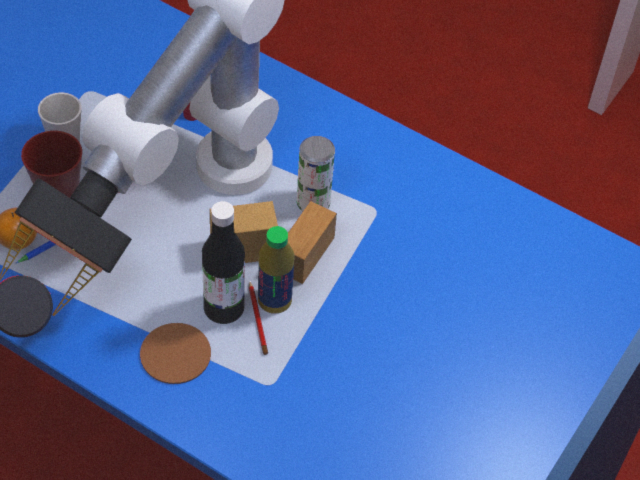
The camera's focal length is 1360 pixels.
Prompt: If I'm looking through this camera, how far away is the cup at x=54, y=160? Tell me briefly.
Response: The camera is 2.12 m from the cup at x=54, y=160.

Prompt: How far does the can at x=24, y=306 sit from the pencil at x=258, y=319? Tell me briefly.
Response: It comes to 0.34 m.

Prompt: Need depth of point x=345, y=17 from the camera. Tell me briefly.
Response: Looks like 3.47 m.

